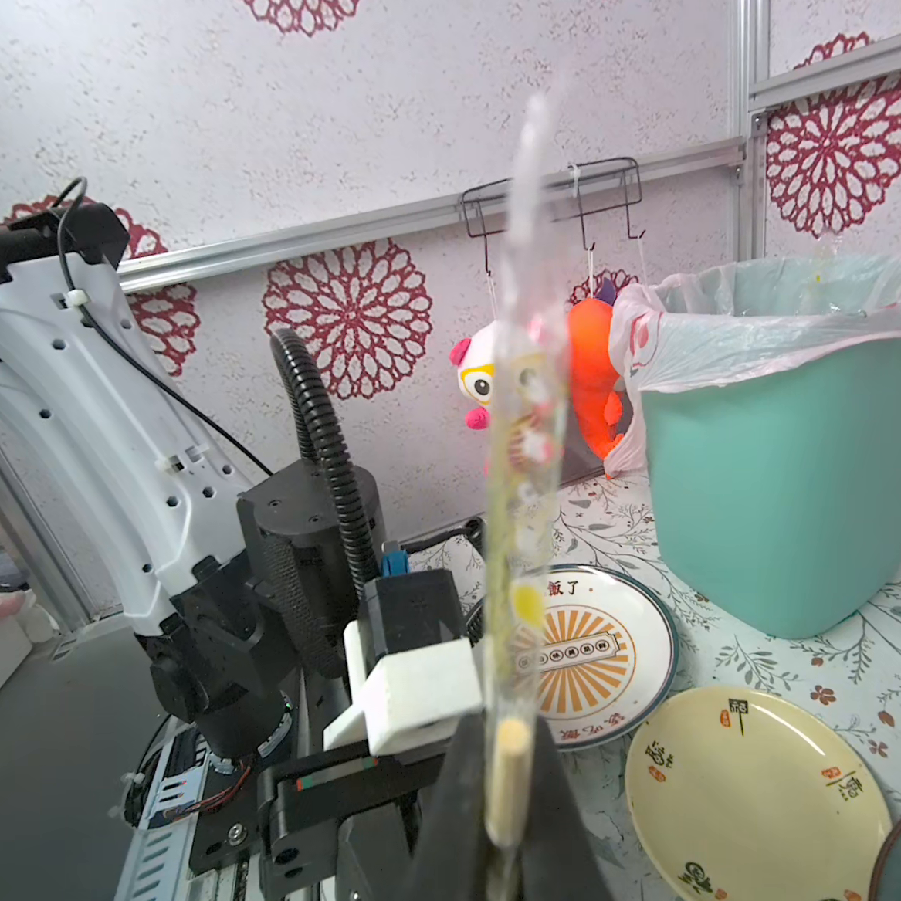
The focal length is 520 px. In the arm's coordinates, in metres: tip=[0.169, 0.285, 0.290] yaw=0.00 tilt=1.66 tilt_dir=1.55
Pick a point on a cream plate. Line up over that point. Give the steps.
Cream plate: at (753, 796)
Where the gripper would land: below the picture
Gap right in the picture: about 0.116 m
Gap up in the picture: about 0.172 m
Picture right, in the arm's axes = (cos(yaw), sin(yaw)) = (cos(0.00), sin(0.00)) = (1.000, 0.000)
Picture up, in the arm's axes = (-sin(yaw), cos(yaw)) = (0.000, 1.000)
Move = gap right * picture right + gap up * picture up = 0.116 * (1.000, 0.000) + 0.172 * (0.000, 1.000) = (0.116, 0.172) m
Target = tip + move = (0.169, 0.285) + (0.116, 0.172) = (0.285, 0.457) m
Distance to move = sqrt(0.116^2 + 0.172^2) = 0.207 m
Lined up before moving (within 0.02 m)? 0.207 >= 0.02, so no
